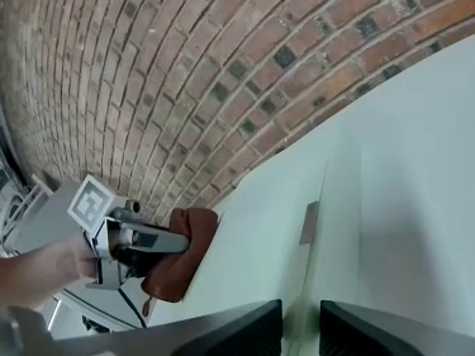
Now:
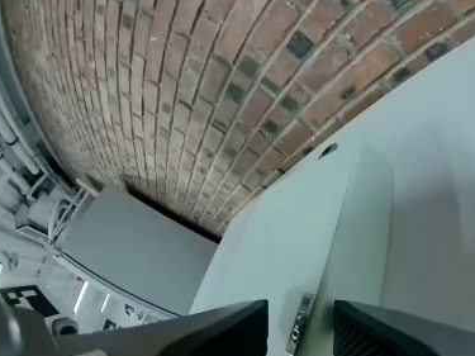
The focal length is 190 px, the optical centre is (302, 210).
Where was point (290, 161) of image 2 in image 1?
[262, 160]
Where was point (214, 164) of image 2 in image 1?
[186, 161]
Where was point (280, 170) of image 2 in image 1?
[251, 169]
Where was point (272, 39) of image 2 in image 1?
[262, 49]
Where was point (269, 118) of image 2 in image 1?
[248, 118]
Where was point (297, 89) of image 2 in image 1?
[276, 94]
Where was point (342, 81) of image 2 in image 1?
[315, 91]
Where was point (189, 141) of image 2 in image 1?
[164, 136]
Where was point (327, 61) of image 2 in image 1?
[305, 73]
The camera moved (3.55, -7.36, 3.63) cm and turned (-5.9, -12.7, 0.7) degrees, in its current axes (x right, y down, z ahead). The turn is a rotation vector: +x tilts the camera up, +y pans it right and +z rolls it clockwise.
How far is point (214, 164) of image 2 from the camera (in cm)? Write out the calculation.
Same point in image 1: (186, 161)
Lens distortion: too large to triangulate
Depth ≈ 62.5 cm
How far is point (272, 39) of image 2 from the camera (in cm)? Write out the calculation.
Same point in image 1: (262, 49)
Lens distortion: too large to triangulate
Depth ≈ 28.0 cm
